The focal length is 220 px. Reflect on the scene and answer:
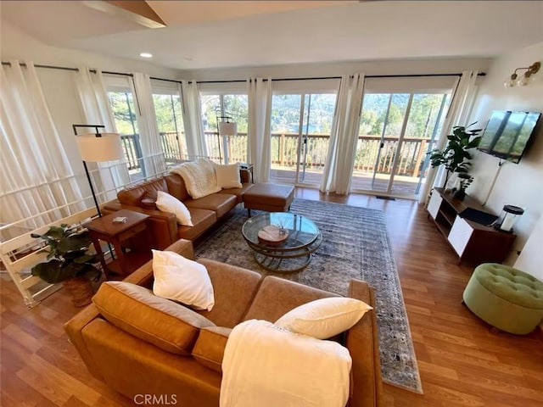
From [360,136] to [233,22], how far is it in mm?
3356

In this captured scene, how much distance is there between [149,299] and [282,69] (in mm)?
4402

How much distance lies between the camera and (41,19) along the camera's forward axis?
1.16m

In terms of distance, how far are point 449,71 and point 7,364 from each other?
5.84 m

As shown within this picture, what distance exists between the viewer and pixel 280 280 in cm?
158

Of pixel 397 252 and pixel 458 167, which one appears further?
pixel 458 167

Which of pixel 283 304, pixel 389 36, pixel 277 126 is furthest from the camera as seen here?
pixel 277 126

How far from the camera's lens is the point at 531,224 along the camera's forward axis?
2.11 m

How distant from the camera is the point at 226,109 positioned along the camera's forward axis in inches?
196

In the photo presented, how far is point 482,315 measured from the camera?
1737 millimetres

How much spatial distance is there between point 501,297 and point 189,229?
108 inches

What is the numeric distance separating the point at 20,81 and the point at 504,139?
214 inches

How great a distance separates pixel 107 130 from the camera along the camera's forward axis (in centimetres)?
334

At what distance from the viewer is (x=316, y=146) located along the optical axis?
16.0 feet

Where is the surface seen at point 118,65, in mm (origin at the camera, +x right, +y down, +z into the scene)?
(-2445, -2201, 3479)

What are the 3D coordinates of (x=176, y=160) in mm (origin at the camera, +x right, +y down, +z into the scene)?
(-2053, -922, 4688)

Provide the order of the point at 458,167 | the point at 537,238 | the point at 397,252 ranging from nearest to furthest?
the point at 537,238, the point at 397,252, the point at 458,167

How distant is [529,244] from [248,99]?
14.8ft

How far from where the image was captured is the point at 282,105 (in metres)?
4.52

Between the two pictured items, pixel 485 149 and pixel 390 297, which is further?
pixel 485 149

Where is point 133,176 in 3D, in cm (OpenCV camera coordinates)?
(-266, -52, 421)

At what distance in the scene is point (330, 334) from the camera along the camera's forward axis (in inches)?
38.0

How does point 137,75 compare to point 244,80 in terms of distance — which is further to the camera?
point 244,80
